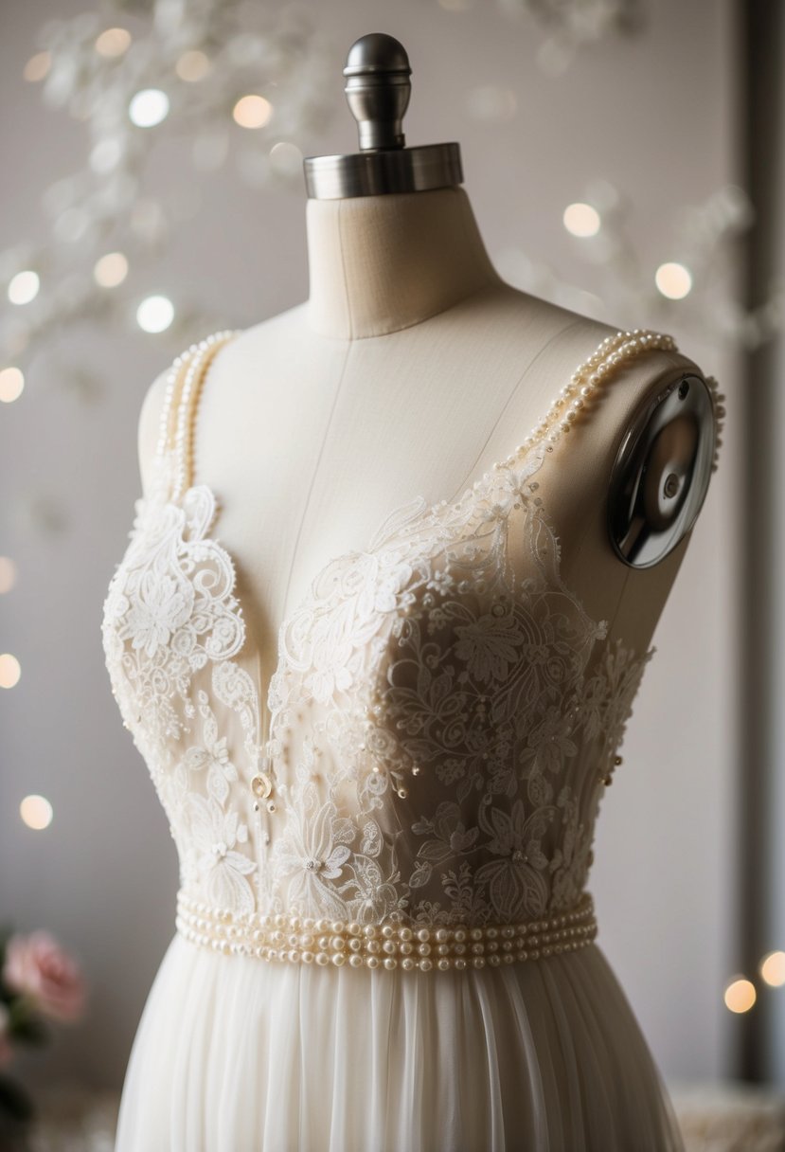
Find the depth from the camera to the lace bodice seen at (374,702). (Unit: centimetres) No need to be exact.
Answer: Looks like 104 cm.
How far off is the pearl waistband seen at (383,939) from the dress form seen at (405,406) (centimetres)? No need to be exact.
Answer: About 34 cm, straight-line.
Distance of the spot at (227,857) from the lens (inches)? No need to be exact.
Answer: It's about 44 in away.
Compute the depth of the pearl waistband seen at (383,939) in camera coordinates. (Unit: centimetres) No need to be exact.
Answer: It's roughly 107 cm from the lens.
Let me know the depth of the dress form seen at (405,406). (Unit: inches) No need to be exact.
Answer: Looks like 46 in.
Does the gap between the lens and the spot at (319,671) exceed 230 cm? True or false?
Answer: false
